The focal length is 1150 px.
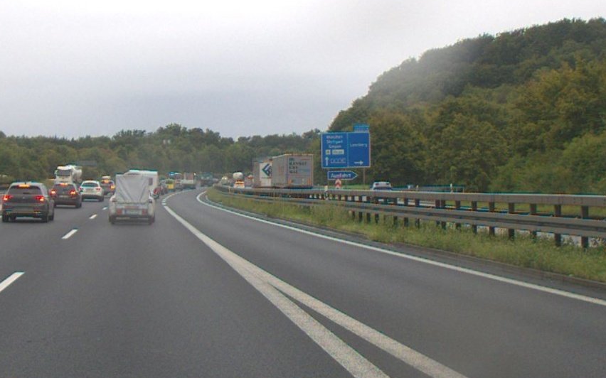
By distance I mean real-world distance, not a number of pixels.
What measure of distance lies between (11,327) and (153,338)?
1.72 metres

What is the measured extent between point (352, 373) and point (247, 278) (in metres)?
9.42

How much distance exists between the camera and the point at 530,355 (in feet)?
35.6

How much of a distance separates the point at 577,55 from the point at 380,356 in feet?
212

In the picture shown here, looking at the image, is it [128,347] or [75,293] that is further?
[75,293]

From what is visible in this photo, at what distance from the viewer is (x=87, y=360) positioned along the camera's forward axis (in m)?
9.76

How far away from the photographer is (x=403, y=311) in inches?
569

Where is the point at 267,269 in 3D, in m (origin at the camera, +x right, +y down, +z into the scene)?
(-0.64, 1.39, 20.75)

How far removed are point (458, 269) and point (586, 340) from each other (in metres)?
9.66

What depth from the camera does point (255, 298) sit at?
15.8m

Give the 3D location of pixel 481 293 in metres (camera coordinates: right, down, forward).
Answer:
(2.56, 1.44, 17.05)

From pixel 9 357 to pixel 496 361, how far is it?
4318mm

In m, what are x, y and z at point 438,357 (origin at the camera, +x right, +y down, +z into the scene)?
(1.22, 1.45, 10.64)

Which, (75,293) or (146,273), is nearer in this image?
(75,293)

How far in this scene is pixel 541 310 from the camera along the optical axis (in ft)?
48.9

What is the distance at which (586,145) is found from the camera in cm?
6554

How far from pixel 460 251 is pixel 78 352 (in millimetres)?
17137

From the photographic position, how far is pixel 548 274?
21.2m

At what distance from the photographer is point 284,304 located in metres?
14.7

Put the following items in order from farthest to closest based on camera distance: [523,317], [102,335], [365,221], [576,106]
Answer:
1. [576,106]
2. [365,221]
3. [523,317]
4. [102,335]

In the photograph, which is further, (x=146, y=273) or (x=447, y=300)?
(x=146, y=273)

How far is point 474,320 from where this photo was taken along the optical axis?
529 inches

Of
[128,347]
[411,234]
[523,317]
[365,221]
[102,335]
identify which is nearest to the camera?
[128,347]
